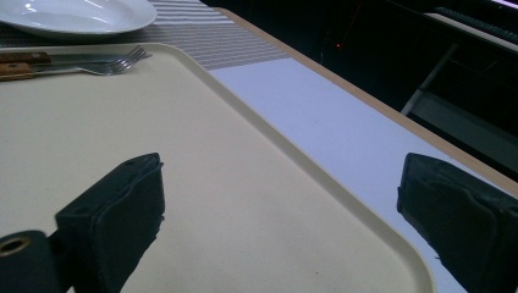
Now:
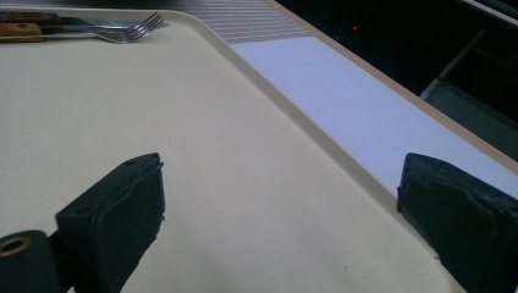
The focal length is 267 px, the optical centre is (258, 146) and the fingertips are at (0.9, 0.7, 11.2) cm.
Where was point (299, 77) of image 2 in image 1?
[277, 97]
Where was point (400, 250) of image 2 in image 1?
[370, 255]
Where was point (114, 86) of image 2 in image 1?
[99, 115]
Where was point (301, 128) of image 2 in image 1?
[277, 145]
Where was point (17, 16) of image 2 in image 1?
[9, 57]
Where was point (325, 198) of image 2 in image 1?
[301, 209]
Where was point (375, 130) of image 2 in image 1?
[350, 144]
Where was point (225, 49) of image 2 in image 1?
[204, 75]
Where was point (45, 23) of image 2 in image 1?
[34, 62]
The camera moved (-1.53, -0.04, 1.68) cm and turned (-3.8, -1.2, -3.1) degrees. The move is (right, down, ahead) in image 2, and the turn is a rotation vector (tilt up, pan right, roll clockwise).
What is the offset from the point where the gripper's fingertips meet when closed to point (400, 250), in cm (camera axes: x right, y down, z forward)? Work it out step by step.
Same point in image 1: (370, 255)
Lens distortion: small
Corrected for the turn = (370, 255) rotated by (3.8, 1.2, 3.1) degrees = (368, 242)
Parallax in x = 368 − 400 = -32 px
Pixels from centre = 368 − 258 = 110 px
Depth = (focal length × move right − pixels from centre × move ahead) ÷ parallax = (267 × (-1.53) − 110 × 1.68) ÷ (-32) = (-408.51 − 184.8) ÷ (-32) = -593.31 ÷ (-32) = 18.5 cm
Right of the camera ≈ 9.9 cm
Down from the camera ≈ 7.4 cm
From the fingertips = (right, down, depth) − fingertips = (9.9, 7.4, 18.5) − (0.9, 0.7, 11.2) = (9.0, 6.7, 7.3) cm
Between the fingers? no
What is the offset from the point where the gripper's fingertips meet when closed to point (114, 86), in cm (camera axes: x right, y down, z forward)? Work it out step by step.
Same point in image 1: (99, 115)
Lens distortion: small
Corrected for the turn = (99, 115) rotated by (3.8, 1.2, 3.1) degrees = (107, 89)
Parallax in x = 107 − 114 = -7 px, too small to triangulate
Estimated depth ≈ 21.2 cm
Right of the camera ≈ -11.6 cm
Down from the camera ≈ -4.8 cm
From the fingertips = (right, down, depth) − fingertips = (-11.6, -4.8, 21.2) − (0.9, 0.7, 11.2) = (-12.5, -5.5, 10.0) cm
Between the fingers? no
